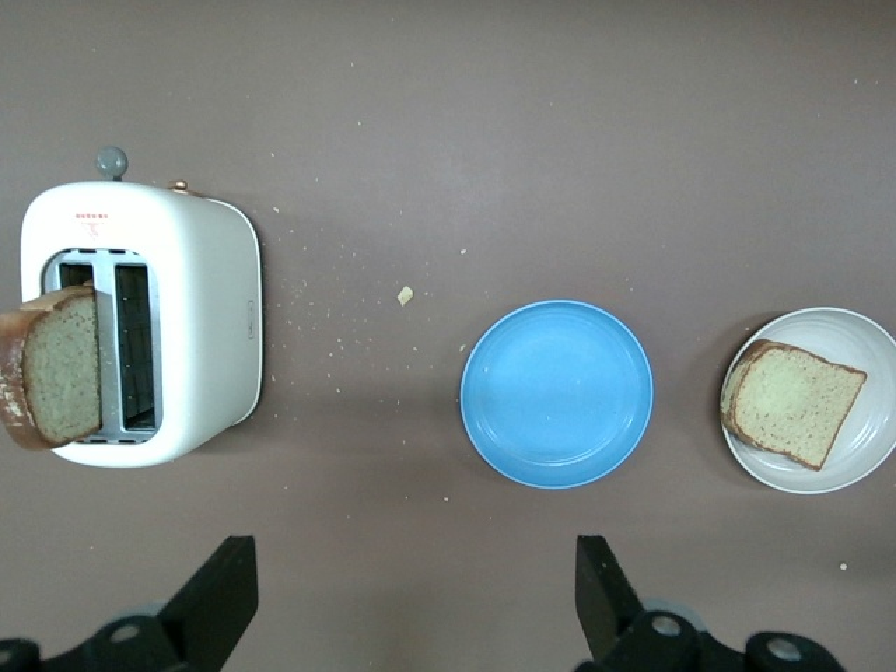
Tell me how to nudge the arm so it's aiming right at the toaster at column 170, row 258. 20.1 cm left and 10.3 cm up should do it.
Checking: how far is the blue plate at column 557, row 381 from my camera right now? Roughly 57.1 cm.
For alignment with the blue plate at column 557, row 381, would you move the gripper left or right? My answer: right.
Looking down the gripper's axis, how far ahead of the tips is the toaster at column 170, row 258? Something like 24.8 cm.
